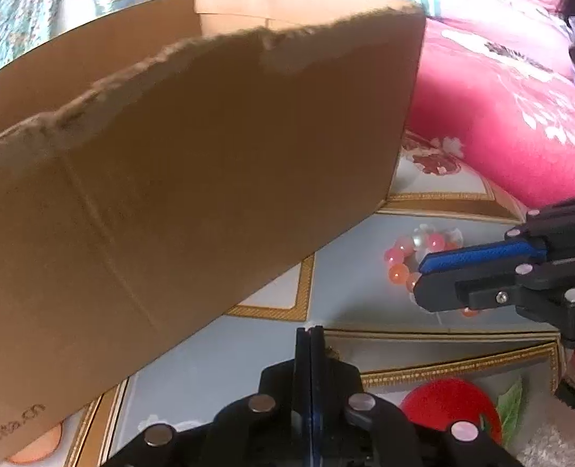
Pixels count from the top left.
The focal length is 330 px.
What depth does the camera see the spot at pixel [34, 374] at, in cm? 7.8
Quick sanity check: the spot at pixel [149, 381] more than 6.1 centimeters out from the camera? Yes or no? yes
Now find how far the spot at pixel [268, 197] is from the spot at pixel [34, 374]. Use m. 0.104
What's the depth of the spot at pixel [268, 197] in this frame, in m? 0.112
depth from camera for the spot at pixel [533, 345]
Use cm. 11.8
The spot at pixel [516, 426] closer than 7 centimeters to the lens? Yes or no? no
